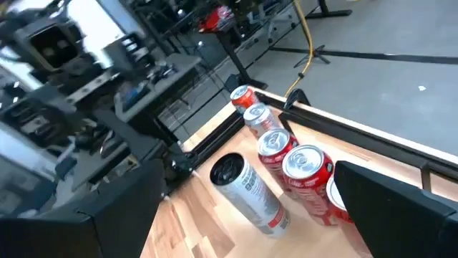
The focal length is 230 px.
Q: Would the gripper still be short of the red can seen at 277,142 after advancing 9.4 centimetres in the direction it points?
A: yes
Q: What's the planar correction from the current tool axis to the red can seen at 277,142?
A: right: 5.4 centimetres, then down: 8.5 centimetres
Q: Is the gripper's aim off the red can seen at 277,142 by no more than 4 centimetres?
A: no
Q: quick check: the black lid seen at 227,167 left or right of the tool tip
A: left
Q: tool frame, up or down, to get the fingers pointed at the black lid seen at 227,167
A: down
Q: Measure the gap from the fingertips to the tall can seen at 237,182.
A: approximately 19.5 centimetres
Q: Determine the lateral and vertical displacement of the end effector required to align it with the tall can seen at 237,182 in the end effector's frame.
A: left: 0.5 centimetres, then down: 11.2 centimetres
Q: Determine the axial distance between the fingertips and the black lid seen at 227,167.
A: approximately 18.3 centimetres
